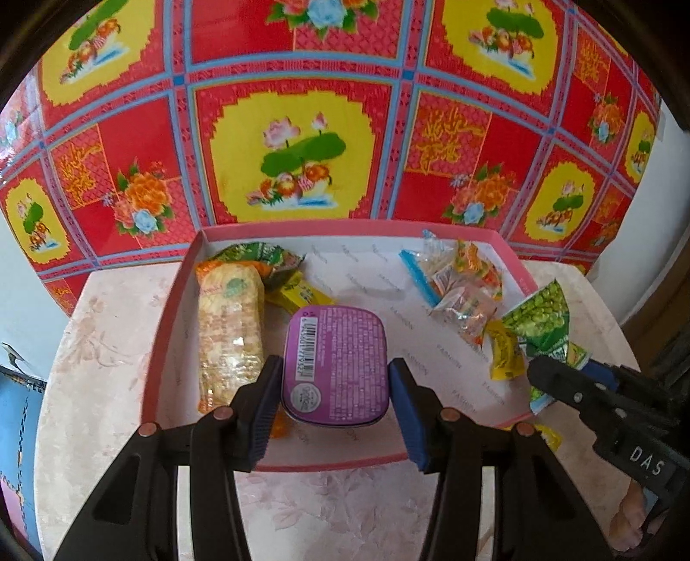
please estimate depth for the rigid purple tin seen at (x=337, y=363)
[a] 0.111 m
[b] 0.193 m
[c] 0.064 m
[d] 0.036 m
[a]
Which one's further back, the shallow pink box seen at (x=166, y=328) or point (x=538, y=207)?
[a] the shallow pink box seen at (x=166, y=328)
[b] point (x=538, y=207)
[b]
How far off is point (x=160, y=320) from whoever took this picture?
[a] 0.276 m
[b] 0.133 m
[b]
